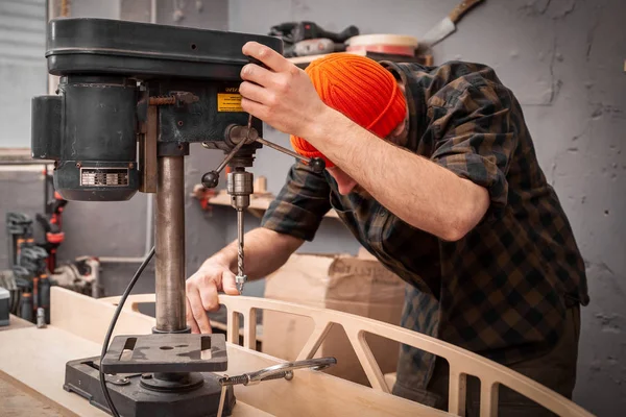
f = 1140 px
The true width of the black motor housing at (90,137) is 0.17 m.
